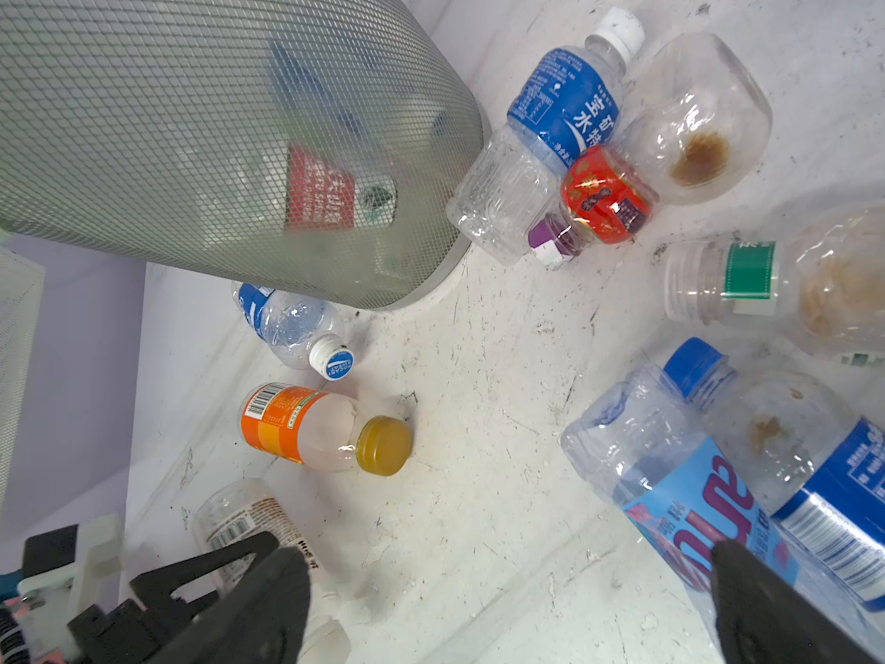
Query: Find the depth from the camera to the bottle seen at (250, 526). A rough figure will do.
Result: roughly 324 mm
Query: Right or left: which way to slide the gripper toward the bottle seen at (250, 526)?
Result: left
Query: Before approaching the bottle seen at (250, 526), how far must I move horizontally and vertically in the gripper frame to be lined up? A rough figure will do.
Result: left by 191 mm, then down by 188 mm
